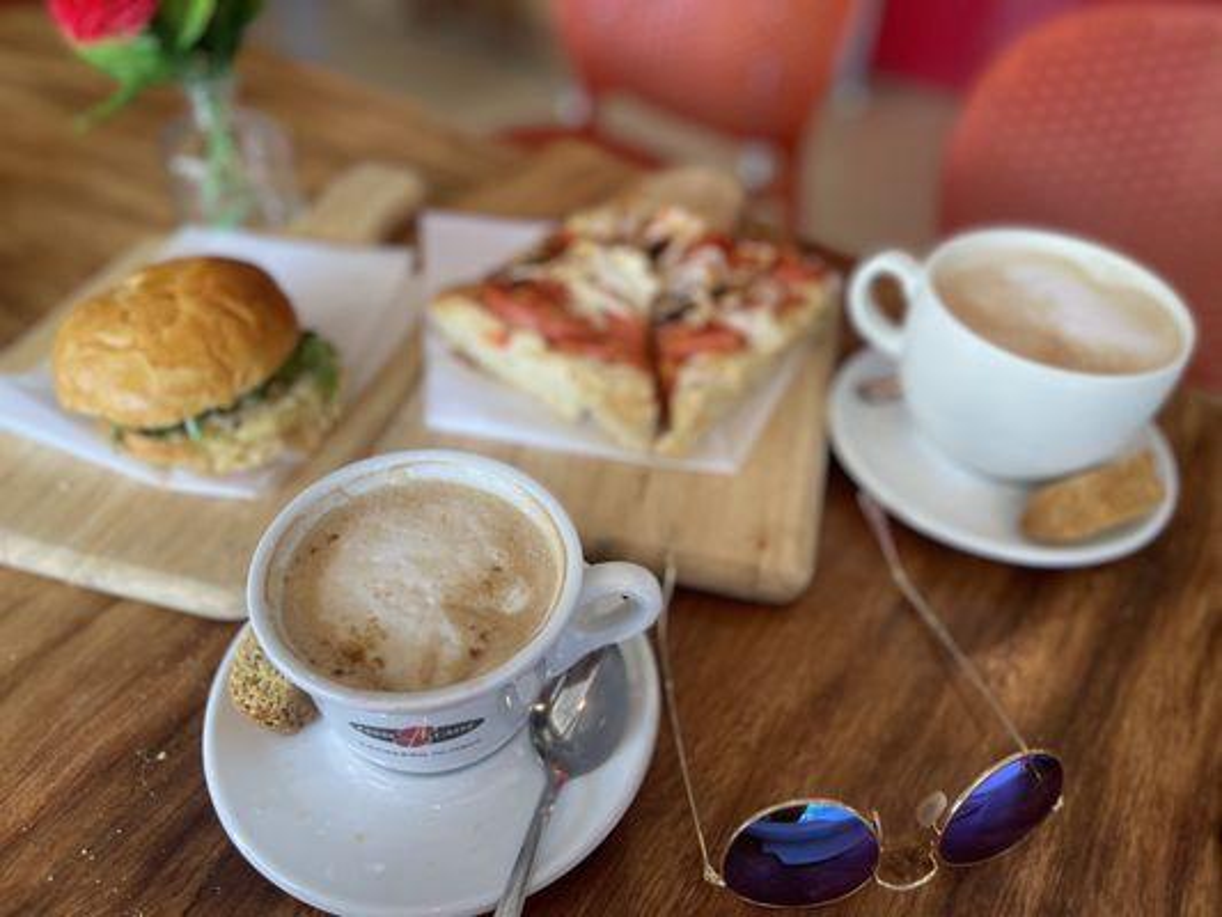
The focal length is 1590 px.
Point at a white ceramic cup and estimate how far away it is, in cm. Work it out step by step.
Position in the image: (482, 695)
Edge pixels: (257, 631), (656, 613)
Size in pixels = √((656 - 257)² + (631 - 613)²) = 399 px
True size ≈ 12.7 cm
Depth = focal length × true size / size in pixels = 1590 × 12.7 / 399 = 50.6 cm
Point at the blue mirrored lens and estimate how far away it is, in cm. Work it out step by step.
Position in the image: (801, 856)
Edge pixels: (723, 872), (876, 840)
Size in pixels = √((876 - 723)² + (872 - 840)²) = 156 px
True size ≈ 5.0 cm
Depth = focal length × true size / size in pixels = 1590 × 5.0 / 156 = 51.0 cm
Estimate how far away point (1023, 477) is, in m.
0.649
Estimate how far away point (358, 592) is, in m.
0.504
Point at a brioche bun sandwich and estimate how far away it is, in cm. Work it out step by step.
Position in the image: (198, 367)
Edge pixels: (56, 340), (338, 393)
Size in pixels = √((338 - 56)² + (393 - 340)²) = 287 px
True size ≈ 11.5 cm
Depth = focal length × true size / size in pixels = 1590 × 11.5 / 287 = 63.7 cm
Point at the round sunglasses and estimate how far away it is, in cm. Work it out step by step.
Position in the image: (851, 837)
Edge pixels: (700, 842), (1058, 759)
Size in pixels = √((1058 - 700)² + (842 - 759)²) = 367 px
True size ≈ 11.7 cm
Depth = focal length × true size / size in pixels = 1590 × 11.7 / 367 = 50.7 cm
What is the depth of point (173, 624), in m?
0.599
